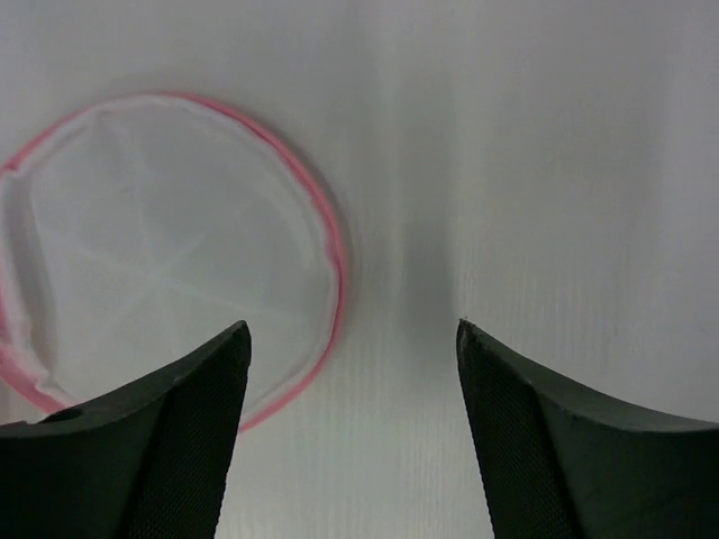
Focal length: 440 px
How far is the point at 56,347 to the point at 394,329 in millimetres? Answer in a sentence.
I'd say 161 mm.
Estimate how far from the lens the point at 198,137 is. I need it in millimetres. Answer in a sentence.
It's 195 mm away.
i need the depth for the point at 394,329
I need it in millimetres. Tell me briefly.
203 mm, roughly.
From this vantage point, how far off is the point at 701,162 in millimetres? Answer in a sentence.
The point at 701,162 sits about 191 mm away.
Is the point at 56,347 nearer the camera than the point at 482,392, or is it the reverse? Tell me briefly.
The point at 482,392.
